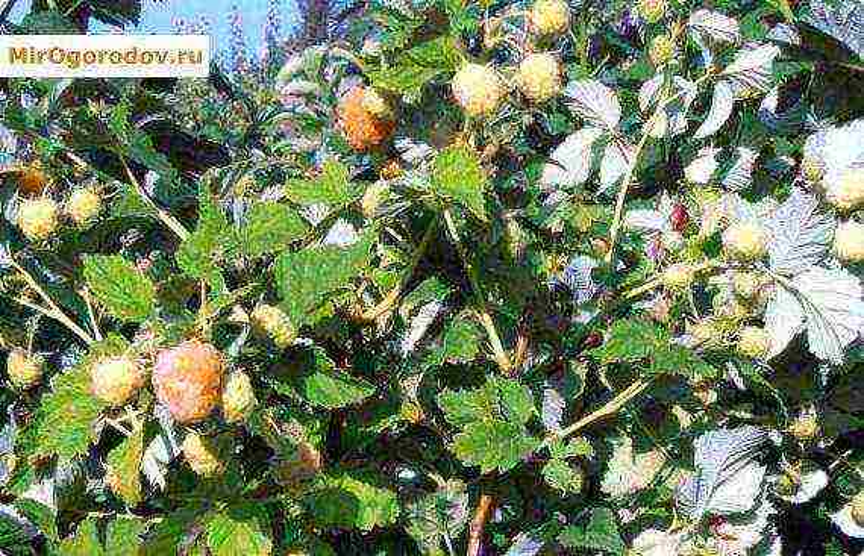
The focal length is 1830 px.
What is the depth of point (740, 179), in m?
0.745
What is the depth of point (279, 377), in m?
0.620
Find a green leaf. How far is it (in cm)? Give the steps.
Location: (67, 417)
Endpoints: (52, 455), (84, 364)
Size in the image = √((84 - 52)² + (455 - 364)²) = 96 px
Physical size ≈ 3.2 cm
Depth = focal length × physical size / size in the image = 1830 × 3.2 / 96 = 61.0 cm
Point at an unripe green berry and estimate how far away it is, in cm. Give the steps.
Location: (115, 379)
Endpoints: (91, 384), (144, 374)
Size in the image = √((144 - 91)² + (384 - 374)²) = 54 px
Physical size ≈ 1.7 cm
Depth = focal length × physical size / size in the image = 1830 × 1.7 / 54 = 57.6 cm
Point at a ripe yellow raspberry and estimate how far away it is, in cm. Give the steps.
Location: (188, 381)
Endpoints: (185, 421), (191, 340)
Size in the image = √((191 - 185)² + (421 - 340)²) = 81 px
Physical size ≈ 2.5 cm
Depth = focal length × physical size / size in the image = 1830 × 2.5 / 81 = 56.5 cm
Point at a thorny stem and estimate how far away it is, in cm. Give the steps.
Location: (635, 161)
Endpoints: (607, 264), (710, 68)
Size in the image = √((710 - 607)² + (264 - 68)²) = 221 px
Physical size ≈ 8.4 cm
Depth = focal length × physical size / size in the image = 1830 × 8.4 / 221 = 69.6 cm
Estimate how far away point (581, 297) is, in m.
0.692
